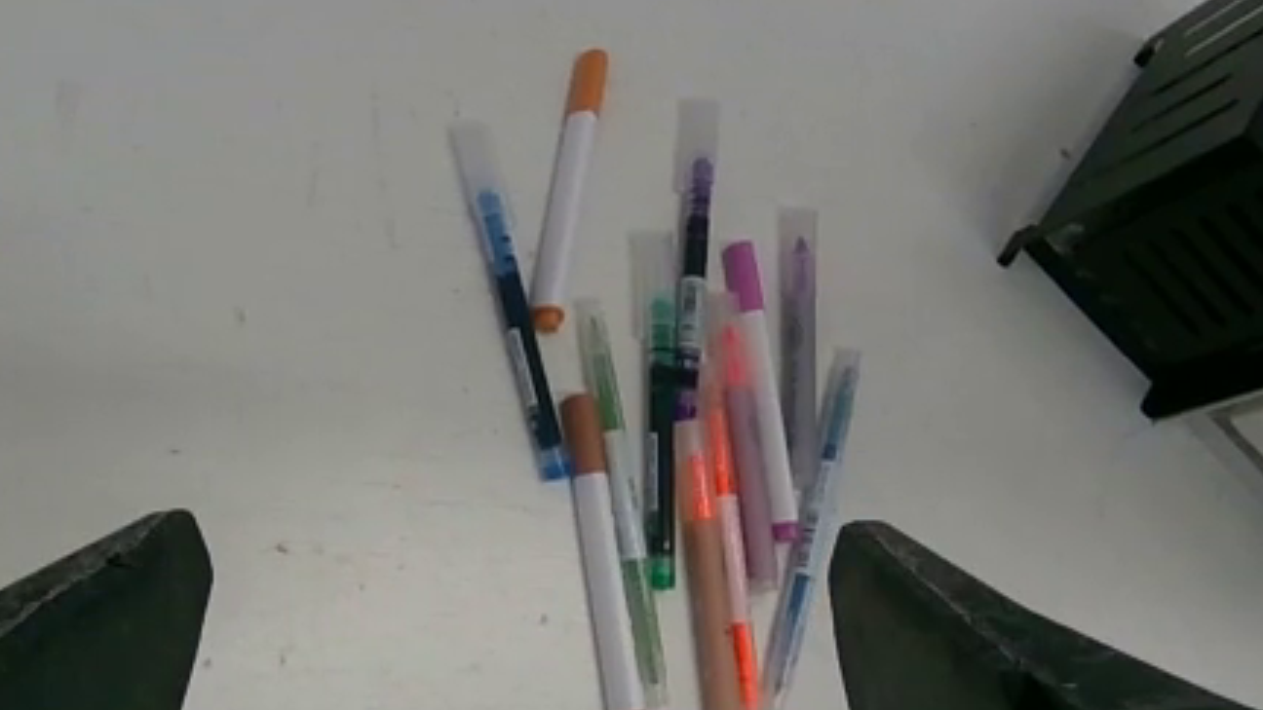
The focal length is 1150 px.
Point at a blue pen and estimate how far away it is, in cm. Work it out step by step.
Location: (469, 138)
Edges: (467, 124), (555, 478)
Apparent size = √((555 − 467)² + (478 − 124)²) = 365 px
Physical size ≈ 14.2 cm
Distance from the camera = focal length × physical size / apparent size = 1150 × 14.2 / 365 = 44.7 cm
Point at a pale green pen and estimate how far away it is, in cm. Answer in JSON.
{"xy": [592, 331], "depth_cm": 44.2}
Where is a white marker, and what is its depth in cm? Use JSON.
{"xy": [592, 68], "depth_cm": 46.7}
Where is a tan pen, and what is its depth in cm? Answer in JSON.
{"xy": [703, 536], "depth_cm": 43.0}
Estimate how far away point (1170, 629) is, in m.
0.51
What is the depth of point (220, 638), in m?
0.37
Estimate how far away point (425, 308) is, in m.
0.42
